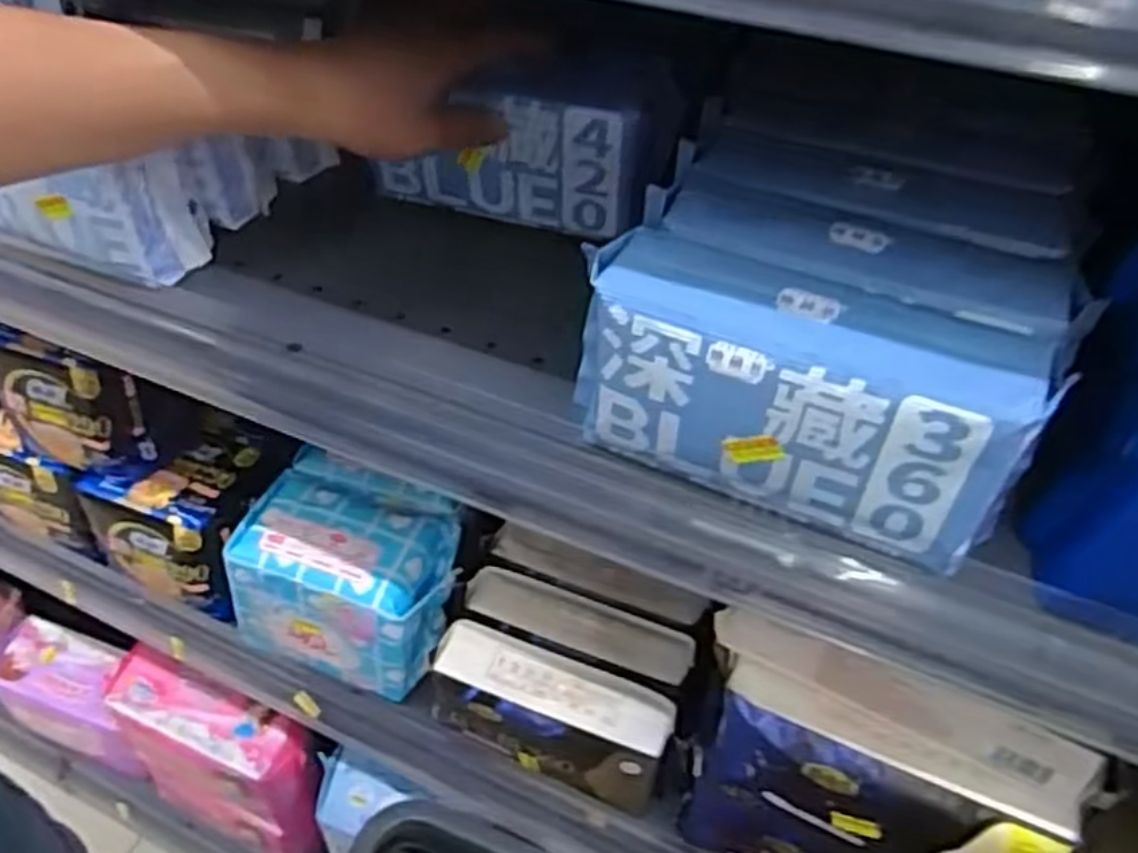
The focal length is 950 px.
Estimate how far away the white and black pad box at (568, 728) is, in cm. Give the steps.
Endpoints: (431, 668), (665, 758)
True span ≈ 16.2 cm
Span in the image = √((665 - 431)² + (758 - 668)²) = 251 px
Distance from the camera = focal length × true span / span in the image = 950 × 16.2 / 251 = 61.3 cm
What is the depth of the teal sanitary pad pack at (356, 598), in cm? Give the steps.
Endpoints: (223, 550), (446, 618)
True span ≈ 16.7 cm
Span in the image = √((446 - 223)² + (618 - 550)²) = 233 px
Distance from the camera = focal length × true span / span in the image = 950 × 16.7 / 233 = 68.1 cm
